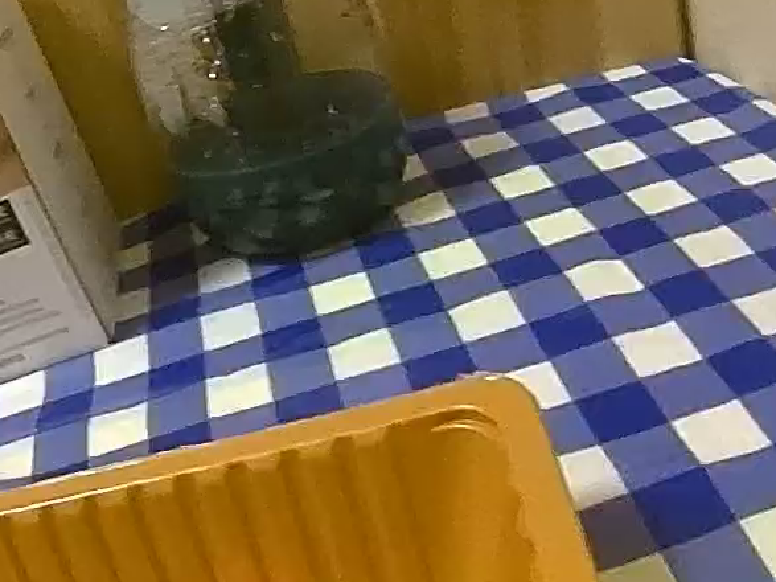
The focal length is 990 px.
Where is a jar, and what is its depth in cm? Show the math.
Position in the image: (267, 99)
Endpoints: (151, 119), (377, 49)
Span in the image = √((377 - 151)² + (119 - 49)²) = 237 px
Real span ≈ 11.6 cm
Distance = focal length · real span / span in the image = 990 · 11.6 / 237 = 48.5 cm
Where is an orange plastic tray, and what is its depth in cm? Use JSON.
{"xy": [312, 572], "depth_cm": 28.7}
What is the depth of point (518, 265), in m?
0.437
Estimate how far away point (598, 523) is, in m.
0.303
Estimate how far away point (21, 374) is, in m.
0.491
